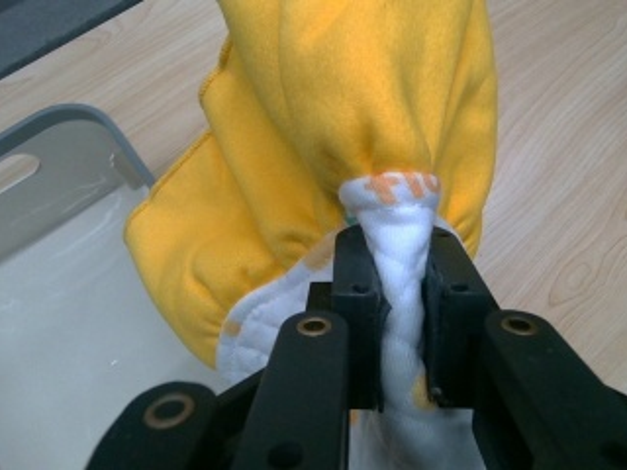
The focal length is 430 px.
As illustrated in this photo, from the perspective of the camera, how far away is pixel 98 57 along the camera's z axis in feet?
1.37

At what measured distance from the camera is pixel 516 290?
29.6 cm

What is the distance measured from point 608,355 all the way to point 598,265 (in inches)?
2.57

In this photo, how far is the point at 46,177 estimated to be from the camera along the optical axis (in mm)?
311

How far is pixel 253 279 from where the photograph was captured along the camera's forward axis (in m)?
0.15

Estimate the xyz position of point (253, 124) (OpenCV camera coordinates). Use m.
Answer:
(-0.019, -0.035, 0.136)

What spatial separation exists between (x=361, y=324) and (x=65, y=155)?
30.0cm

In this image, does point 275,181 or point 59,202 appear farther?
point 59,202

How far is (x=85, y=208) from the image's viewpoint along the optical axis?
34.9cm

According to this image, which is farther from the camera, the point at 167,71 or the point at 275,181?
the point at 167,71

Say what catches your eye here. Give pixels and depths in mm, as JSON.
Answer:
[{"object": "bin", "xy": [51, 147], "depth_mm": 297}, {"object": "cloth", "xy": [355, 147], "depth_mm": 83}]

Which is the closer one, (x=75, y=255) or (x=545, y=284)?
(x=545, y=284)

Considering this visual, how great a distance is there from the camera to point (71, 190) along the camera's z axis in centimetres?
33.1

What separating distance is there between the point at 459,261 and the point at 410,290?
12 mm

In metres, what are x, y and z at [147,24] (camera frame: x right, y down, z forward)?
(-0.161, -0.207, 0.429)

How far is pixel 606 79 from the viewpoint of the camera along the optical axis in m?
0.36

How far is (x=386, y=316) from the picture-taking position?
0.281ft

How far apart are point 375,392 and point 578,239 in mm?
295
